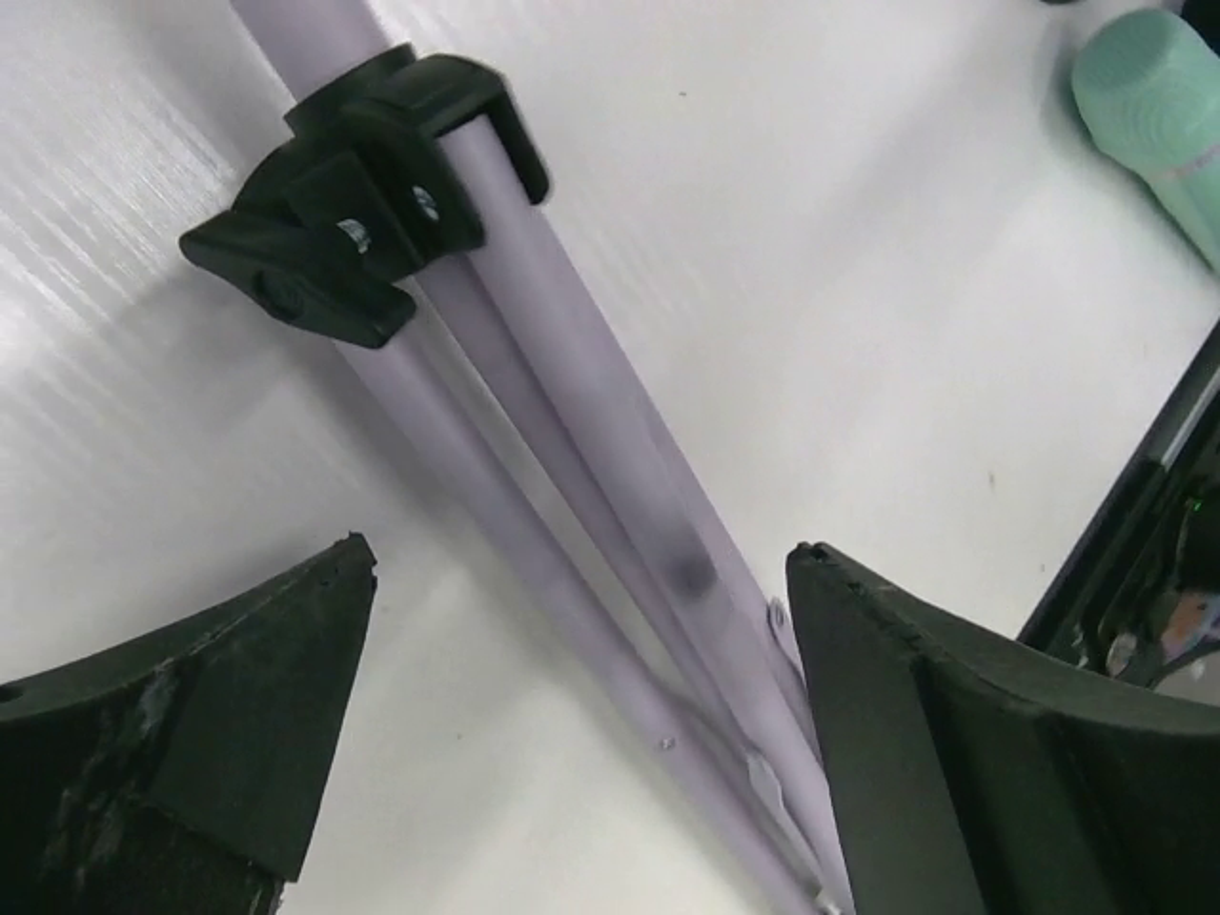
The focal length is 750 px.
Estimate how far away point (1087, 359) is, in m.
0.353
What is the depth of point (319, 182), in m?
0.109
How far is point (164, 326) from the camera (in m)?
0.145
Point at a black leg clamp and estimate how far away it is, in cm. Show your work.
Location: (363, 191)
Opposite edges: (256, 302), (500, 78)
Apparent size = √((500 - 256)² + (302 - 78)²) = 331 px
True size ≈ 5.2 cm
Distance = focal length × true size / apparent size = 750 × 5.2 / 331 = 11.8 cm
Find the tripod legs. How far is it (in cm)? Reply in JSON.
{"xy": [630, 496], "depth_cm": 14.5}
